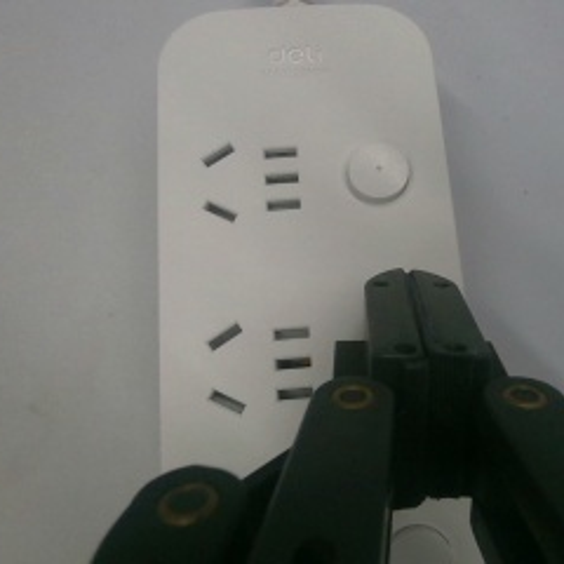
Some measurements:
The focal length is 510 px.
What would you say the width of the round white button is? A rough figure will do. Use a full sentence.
In reality, the round white button is 15 mm wide.
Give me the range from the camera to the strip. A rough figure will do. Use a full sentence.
Looking through the camera, the strip is about 116 mm away.
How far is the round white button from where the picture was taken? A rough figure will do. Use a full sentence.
From the look of it, the round white button is 118 mm from the camera.
